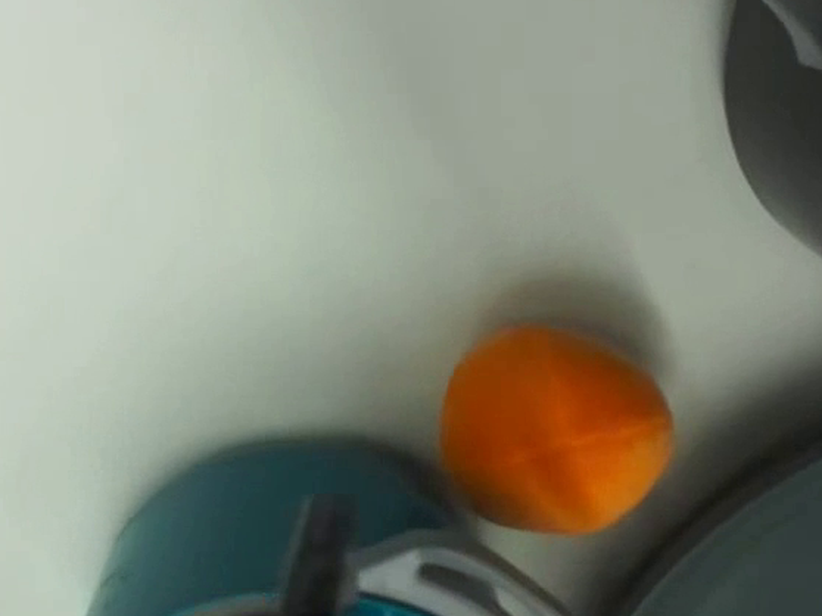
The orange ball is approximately 6 centimeters in width.
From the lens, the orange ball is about 26 centimeters away.
